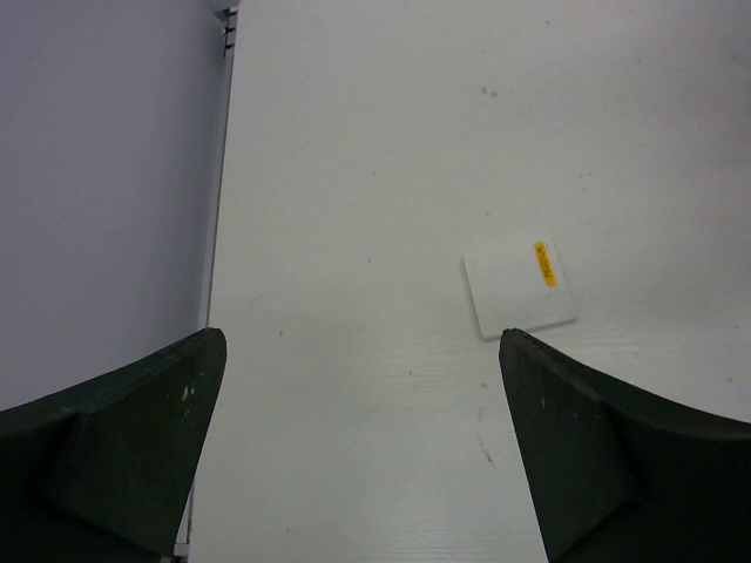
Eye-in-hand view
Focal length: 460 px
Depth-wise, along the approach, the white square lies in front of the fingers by 16 cm.
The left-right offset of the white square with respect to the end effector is 12 cm right.
